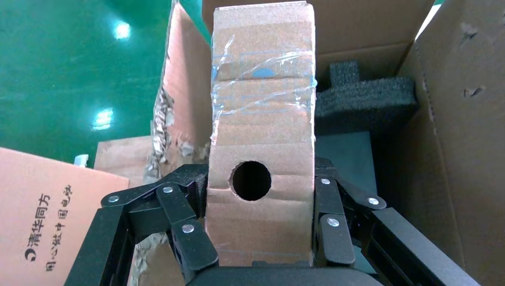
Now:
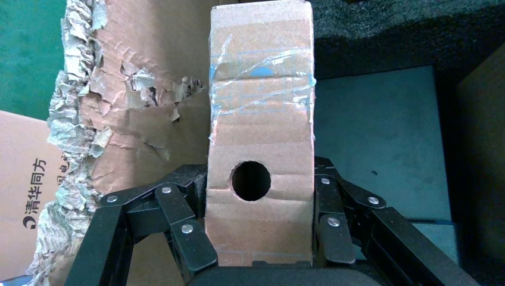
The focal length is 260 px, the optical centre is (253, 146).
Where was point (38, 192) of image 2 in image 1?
[40, 226]
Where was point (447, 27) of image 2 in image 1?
[369, 113]
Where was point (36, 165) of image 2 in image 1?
[41, 200]
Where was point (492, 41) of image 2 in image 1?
[399, 121]
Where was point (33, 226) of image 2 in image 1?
[33, 258]
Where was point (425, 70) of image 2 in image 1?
[364, 134]
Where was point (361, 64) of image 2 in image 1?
[320, 130]
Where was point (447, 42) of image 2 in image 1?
[372, 120]
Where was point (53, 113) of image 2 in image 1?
[144, 176]
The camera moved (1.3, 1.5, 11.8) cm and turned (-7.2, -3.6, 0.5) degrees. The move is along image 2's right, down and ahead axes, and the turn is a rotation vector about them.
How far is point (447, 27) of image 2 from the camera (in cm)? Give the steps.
Match in image 1: (369, 113)
Lens distortion: small
Without the rotation = (369, 113) rotated by (7.2, 3.6, -0.5) degrees = (392, 76)
Disparity in x = 392 - 447 = -55 px
Pixels from centre = 392 - 253 = 139 px
Depth = (focal length · move right - pixels from centre · move ahead) / disparity = (260 · 1.3 - 139 · 11.8) / (-55) = (338 - 1640.2) / (-55) = -1302.2 / (-55) = 23.7 cm
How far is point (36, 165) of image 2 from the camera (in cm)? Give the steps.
Match in image 1: (41, 200)
Lens distortion: small
Without the rotation = (41, 200) rotated by (7.2, 3.6, -0.5) degrees = (71, 167)
Disparity in x = 71 - 36 = 35 px
Pixels from centre = 71 - 253 = -182 px
Depth = (focal length · move right - pixels from centre · move ahead) / disparity = (260 · 1.3 - (-182) · 11.8) / 35 = (338 - (-2147.6)) / 35 = 2485.6 / 35 = 71.0 cm
